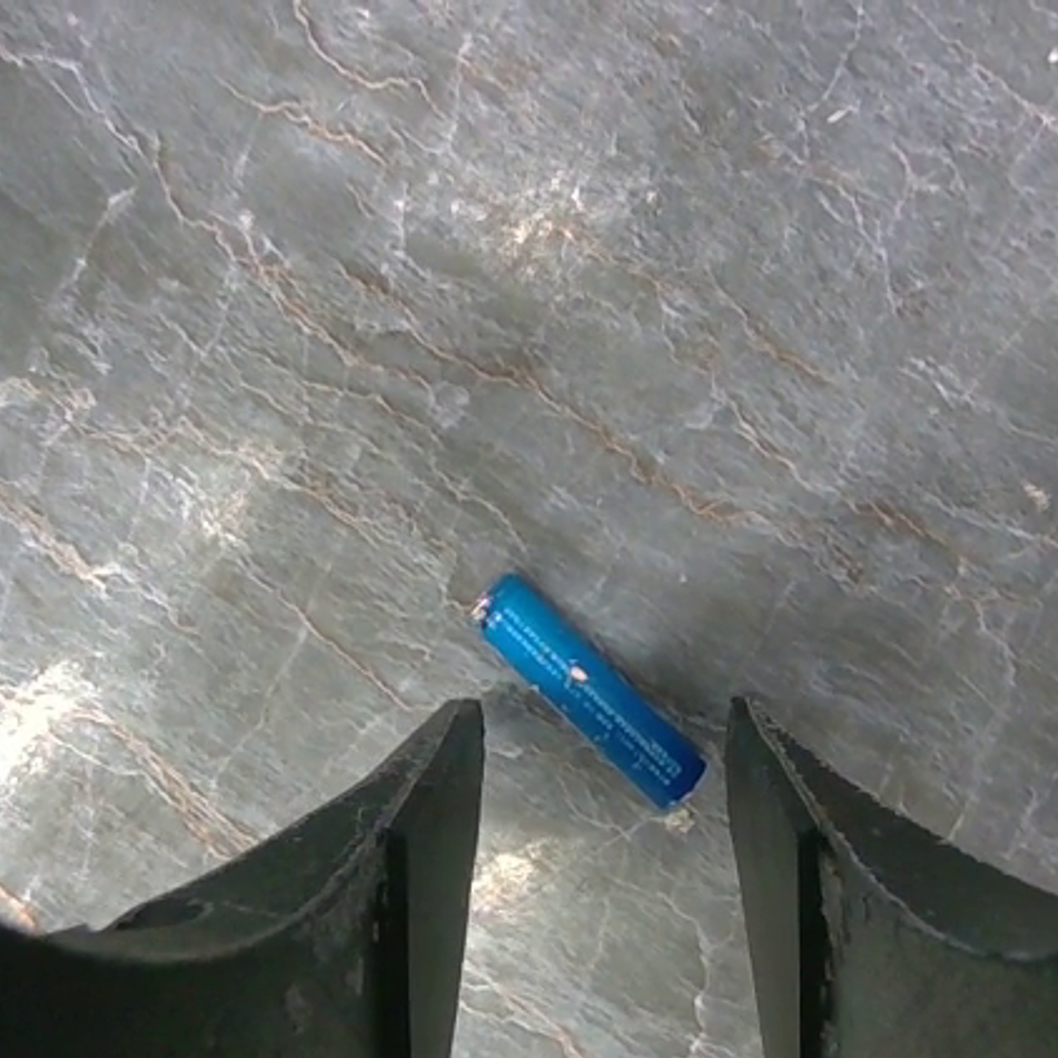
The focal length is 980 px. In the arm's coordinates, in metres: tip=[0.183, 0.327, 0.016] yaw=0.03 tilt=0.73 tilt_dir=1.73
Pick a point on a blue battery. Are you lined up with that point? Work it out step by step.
Blue battery: pixel (550, 653)
Spot straight below the gripper: (600, 723)
Gap right in the image ≈ -0.007 m
Gap up in the image ≈ 0.011 m
Image right, in the arm's axes = (cos(yaw), sin(yaw)) = (cos(0.03), sin(0.03)) = (1.000, 0.030)
Image up, in the arm's axes = (-sin(yaw), cos(yaw)) = (-0.030, 1.000)
Move = gap right * image right + gap up * image up = -0.007 * (1.000, 0.030) + 0.011 * (-0.030, 1.000) = (-0.007, 0.011) m
Goal = tip + move = (0.183, 0.327) + (-0.007, 0.011) = (0.176, 0.338) m
Distance to move = sqrt((-0.007)^2 + 0.011^2) = 0.013 m
Lined up (within 0.02 m)? 0.013 < 0.02, so yes
